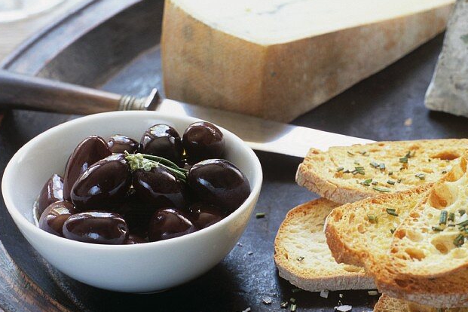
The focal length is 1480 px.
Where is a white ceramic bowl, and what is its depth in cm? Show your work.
Location: (133, 255)
Edges: (3, 178), (237, 240)
Size in the image = sqrt((237 - 3)**2 + (240 - 178)**2) = 242 px
Actual size ~ 9.2 cm
Distance from the camera = focal length * actual size / size in the image = 1480 * 9.2 / 242 = 56.3 cm
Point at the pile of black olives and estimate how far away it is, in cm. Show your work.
Location: (142, 187)
Edges: (35, 208), (243, 173)
Size in the image = sqrt((243 - 35)**2 + (208 - 173)**2) = 211 px
Actual size ~ 8.1 cm
Distance from the camera = focal length * actual size / size in the image = 1480 * 8.1 / 211 = 56.8 cm
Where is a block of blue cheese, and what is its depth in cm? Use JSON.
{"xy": [301, 32], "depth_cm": 71.5}
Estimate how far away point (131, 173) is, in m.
0.567
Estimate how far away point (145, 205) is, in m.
0.567
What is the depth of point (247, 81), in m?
0.693
